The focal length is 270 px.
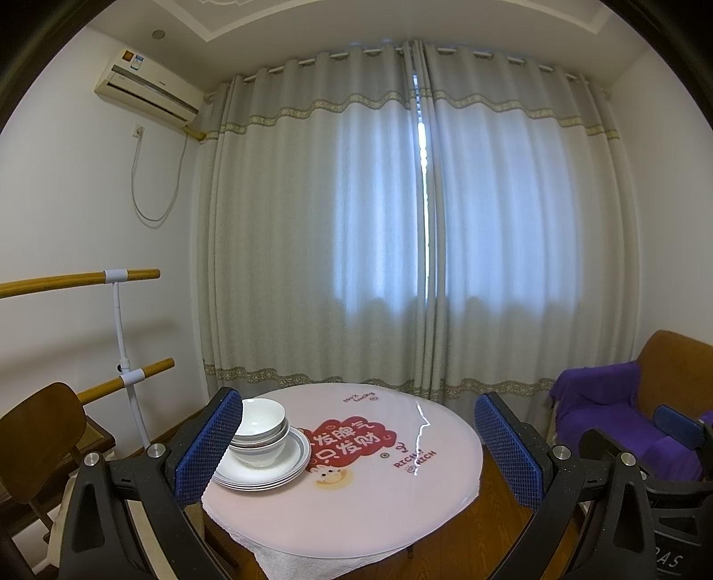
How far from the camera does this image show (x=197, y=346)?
187.0 cm

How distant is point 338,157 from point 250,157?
601 millimetres

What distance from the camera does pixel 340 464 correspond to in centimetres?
49.9

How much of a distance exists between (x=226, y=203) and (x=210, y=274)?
47.5cm

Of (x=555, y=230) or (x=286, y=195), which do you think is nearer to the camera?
(x=555, y=230)

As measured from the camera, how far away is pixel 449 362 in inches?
54.76

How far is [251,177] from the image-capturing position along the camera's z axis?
1534 mm

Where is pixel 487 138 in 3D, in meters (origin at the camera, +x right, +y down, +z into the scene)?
(0.675, -0.887, 1.166)

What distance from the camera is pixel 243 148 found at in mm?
1529

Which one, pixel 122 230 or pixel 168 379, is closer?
pixel 122 230

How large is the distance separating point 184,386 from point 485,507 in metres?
2.043

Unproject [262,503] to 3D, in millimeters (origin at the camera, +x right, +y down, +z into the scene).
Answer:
(-159, 324, 371)

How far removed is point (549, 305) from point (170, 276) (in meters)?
2.312

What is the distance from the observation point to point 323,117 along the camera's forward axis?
1.364 metres

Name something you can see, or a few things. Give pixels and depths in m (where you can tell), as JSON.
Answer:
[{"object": "bowls", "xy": [261, 424], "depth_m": 0.463}, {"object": "round worktop", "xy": [401, 504], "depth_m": 0.382}, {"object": "air conditioner", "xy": [147, 92]}, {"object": "wooden chair", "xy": [40, 437]}]

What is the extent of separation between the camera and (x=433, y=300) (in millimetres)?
1352

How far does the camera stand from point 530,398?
4.300ft
